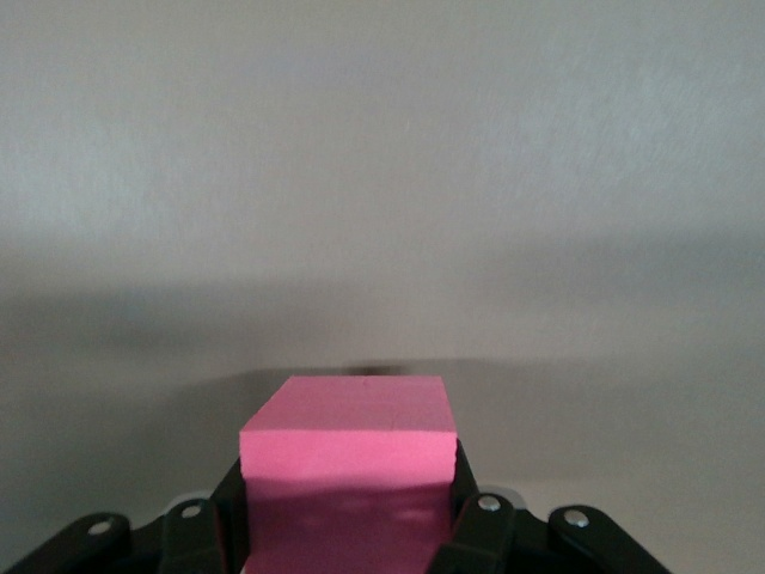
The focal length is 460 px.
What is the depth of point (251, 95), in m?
0.205
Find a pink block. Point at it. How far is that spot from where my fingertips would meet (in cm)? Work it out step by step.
Where the fingertips would meet: pixel (354, 457), depth ≈ 16.4 cm
Pink block: pixel (349, 455), depth ≈ 12.2 cm
Ahead = object depth - fingertip depth = 12.2 - 16.4 = -4.2 cm
Right of the fingertips ≈ 0.1 cm
Down from the fingertips ≈ -1.6 cm
Distance = √(ahead² + right² + down²) = √((-4.2)² + 0.1² + (-1.6)²) = 4.5 cm
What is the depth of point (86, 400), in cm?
22.6
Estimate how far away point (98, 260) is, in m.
0.217
